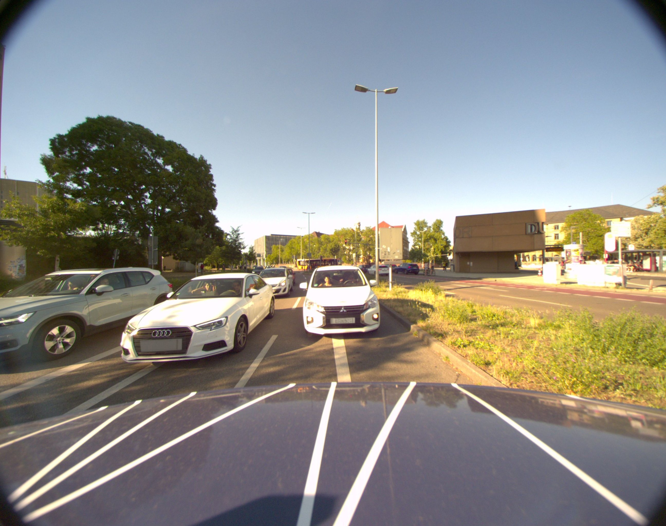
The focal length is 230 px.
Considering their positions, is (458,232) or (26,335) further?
(458,232)

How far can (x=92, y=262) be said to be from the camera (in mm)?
29764

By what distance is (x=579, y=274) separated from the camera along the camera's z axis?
14224 mm

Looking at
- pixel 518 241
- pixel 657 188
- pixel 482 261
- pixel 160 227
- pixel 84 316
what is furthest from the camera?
pixel 657 188

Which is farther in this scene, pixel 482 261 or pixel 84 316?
pixel 482 261

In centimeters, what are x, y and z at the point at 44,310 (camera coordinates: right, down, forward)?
(-524, 81, 422)

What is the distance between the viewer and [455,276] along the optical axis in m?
27.6

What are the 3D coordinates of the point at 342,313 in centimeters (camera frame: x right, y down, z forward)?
(17, 93, 456)

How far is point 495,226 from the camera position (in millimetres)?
28835

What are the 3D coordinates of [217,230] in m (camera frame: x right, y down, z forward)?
(-16.72, -5.07, 33.46)

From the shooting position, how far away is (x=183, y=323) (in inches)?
147

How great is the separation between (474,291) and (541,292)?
121 inches

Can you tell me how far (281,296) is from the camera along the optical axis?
11.0 meters

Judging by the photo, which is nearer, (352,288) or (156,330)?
(156,330)

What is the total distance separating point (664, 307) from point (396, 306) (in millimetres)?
9236

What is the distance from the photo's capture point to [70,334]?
173 inches

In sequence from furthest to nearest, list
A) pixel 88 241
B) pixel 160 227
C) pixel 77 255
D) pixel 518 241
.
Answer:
1. pixel 518 241
2. pixel 160 227
3. pixel 88 241
4. pixel 77 255

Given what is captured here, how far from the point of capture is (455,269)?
3386 centimetres

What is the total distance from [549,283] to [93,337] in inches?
897

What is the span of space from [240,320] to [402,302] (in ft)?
20.9

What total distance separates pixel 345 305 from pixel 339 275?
1505mm

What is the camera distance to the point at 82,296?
479 centimetres

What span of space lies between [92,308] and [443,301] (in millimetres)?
10180
